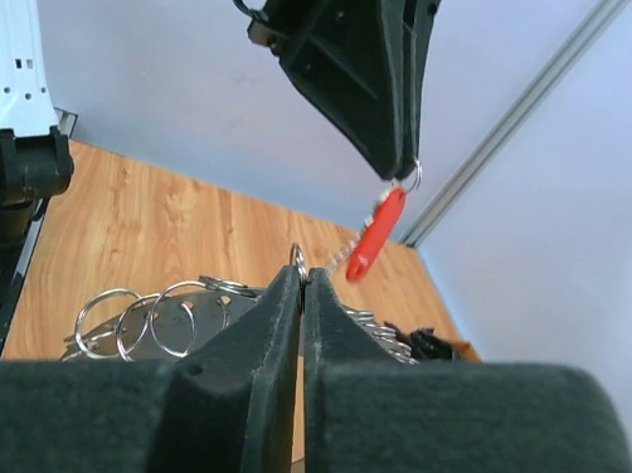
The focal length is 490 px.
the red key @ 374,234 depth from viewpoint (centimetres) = 22
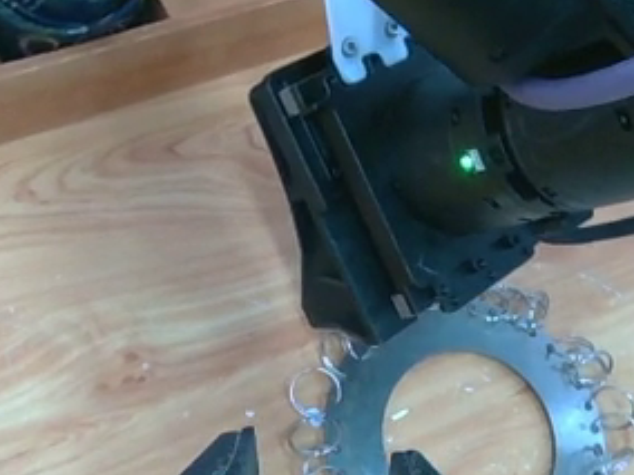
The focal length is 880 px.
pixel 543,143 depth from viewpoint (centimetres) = 23
